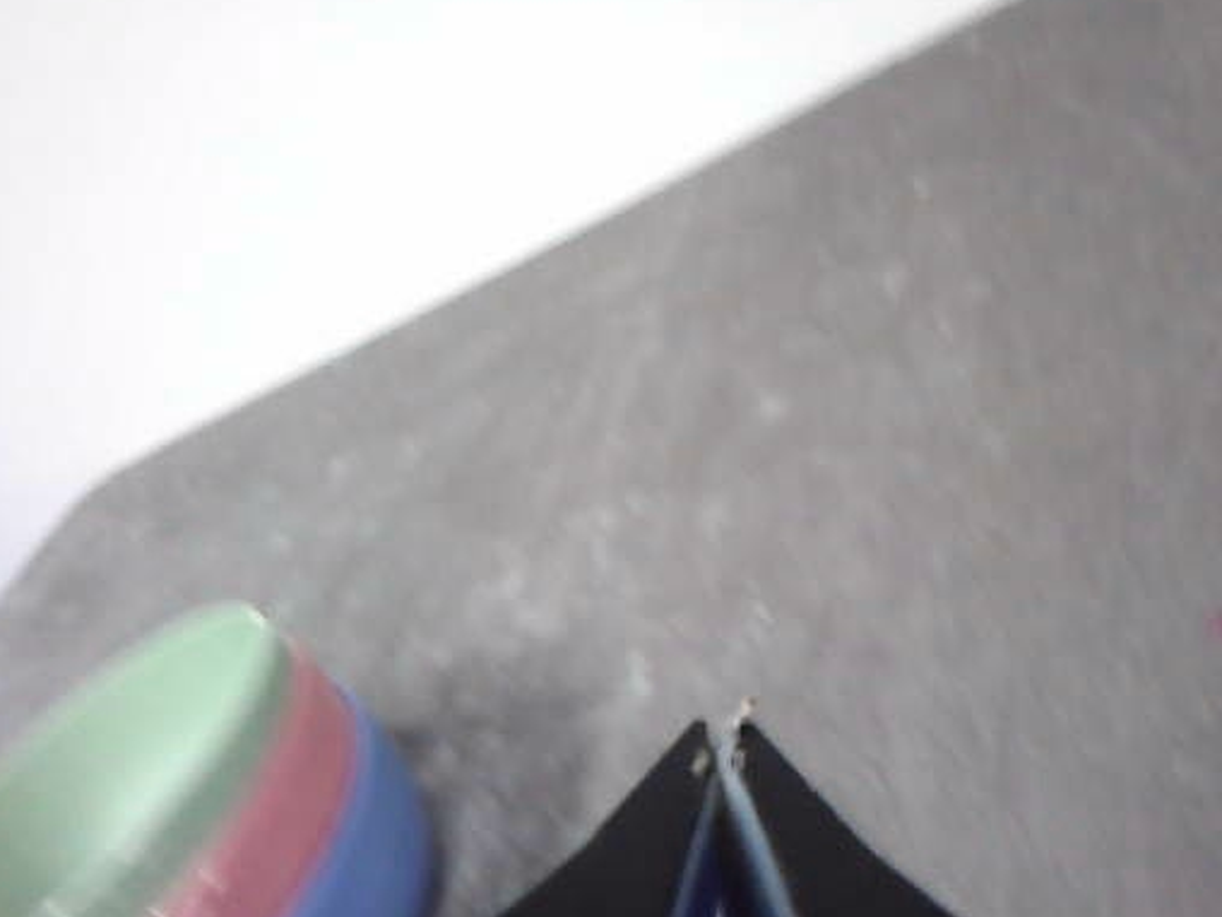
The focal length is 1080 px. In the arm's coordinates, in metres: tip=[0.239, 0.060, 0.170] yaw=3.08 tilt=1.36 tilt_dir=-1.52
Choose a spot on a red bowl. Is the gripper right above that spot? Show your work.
Red bowl: pixel (236, 867)
Spot straight below the gripper: below the image
Error right in the image: about -0.181 m
Error up in the image: about 0.095 m
Image right, in the arm's axes = (cos(yaw), sin(yaw)) = (cos(3.08), sin(3.08)) = (-0.998, 0.062)
Image up, in the arm's axes = (-sin(yaw), cos(yaw)) = (-0.062, -0.998)
Move = error right * image right + error up * image up = -0.181 * (-0.998, 0.062) + 0.095 * (-0.062, -0.998) = (0.175, -0.106) m
Goal = tip + move = (0.239, 0.060) + (0.175, -0.106) = (0.414, -0.046) m
Length of the move = sqrt(0.175^2 + (-0.106)^2) = 0.205 m
Lined up (within 0.02 m)? 0.205 >= 0.02, so no
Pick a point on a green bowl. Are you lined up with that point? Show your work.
Green bowl: pixel (102, 795)
Spot straight below the gripper: below the image
Error right in the image: about -0.297 m
Error up in the image: about 0.178 m
Image right, in the arm's axes = (cos(yaw), sin(yaw)) = (cos(3.08), sin(3.08)) = (-0.998, 0.062)
Image up, in the arm's axes = (-sin(yaw), cos(yaw)) = (-0.062, -0.998)
Move = error right * image right + error up * image up = -0.297 * (-0.998, 0.062) + 0.178 * (-0.062, -0.998) = (0.285, -0.196) m
Goal = tip + move = (0.239, 0.060) + (0.285, -0.196) = (0.524, -0.136) m
Length of the move = sqrt(0.285^2 + (-0.196)^2) = 0.346 m
Lined up (within 0.02 m)? 0.346 >= 0.02, so no
